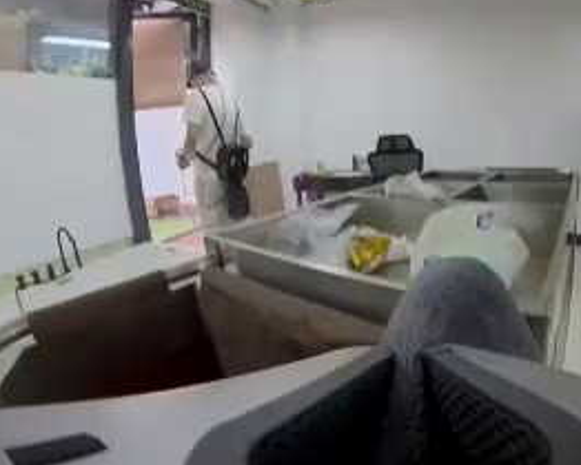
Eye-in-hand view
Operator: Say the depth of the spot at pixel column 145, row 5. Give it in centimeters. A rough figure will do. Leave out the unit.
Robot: 258
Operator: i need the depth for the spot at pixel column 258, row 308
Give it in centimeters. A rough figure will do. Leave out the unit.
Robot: 36
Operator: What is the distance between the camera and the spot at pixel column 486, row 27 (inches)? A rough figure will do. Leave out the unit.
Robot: 94
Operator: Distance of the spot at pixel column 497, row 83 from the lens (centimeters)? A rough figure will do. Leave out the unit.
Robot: 250
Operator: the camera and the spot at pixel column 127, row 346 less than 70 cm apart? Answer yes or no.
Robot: Yes
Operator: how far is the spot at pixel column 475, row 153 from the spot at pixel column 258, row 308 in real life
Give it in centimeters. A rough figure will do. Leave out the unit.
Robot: 319
